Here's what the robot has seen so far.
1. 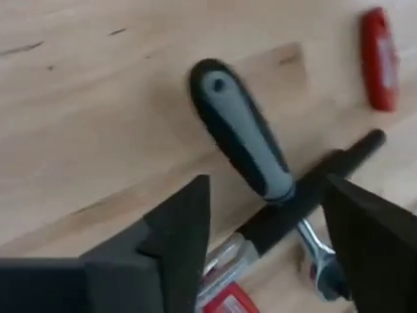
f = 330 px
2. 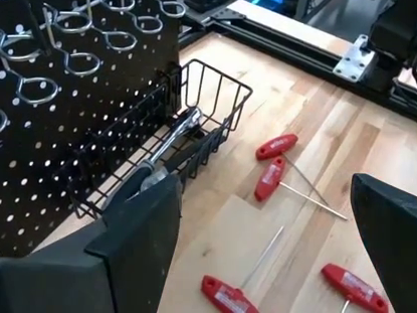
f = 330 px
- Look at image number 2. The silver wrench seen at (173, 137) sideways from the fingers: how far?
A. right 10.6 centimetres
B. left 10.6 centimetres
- B. left 10.6 centimetres
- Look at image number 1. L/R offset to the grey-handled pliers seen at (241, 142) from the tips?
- left 1.0 centimetres
